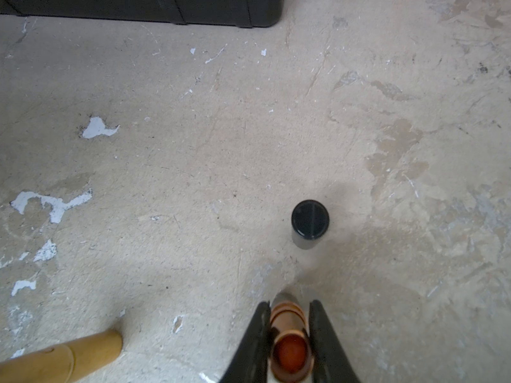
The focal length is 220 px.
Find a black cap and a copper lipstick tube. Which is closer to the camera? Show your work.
Black cap: pixel (310, 220), depth ≈ 11.0 cm
Copper lipstick tube: pixel (290, 354), depth ≈ 7.5 cm
Compare the depths: 7.5 < 11.0
Answer: copper lipstick tube
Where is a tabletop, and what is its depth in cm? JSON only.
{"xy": [180, 166], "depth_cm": 17.5}
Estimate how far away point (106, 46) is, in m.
0.220
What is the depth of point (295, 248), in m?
0.152
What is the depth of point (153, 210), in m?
0.163
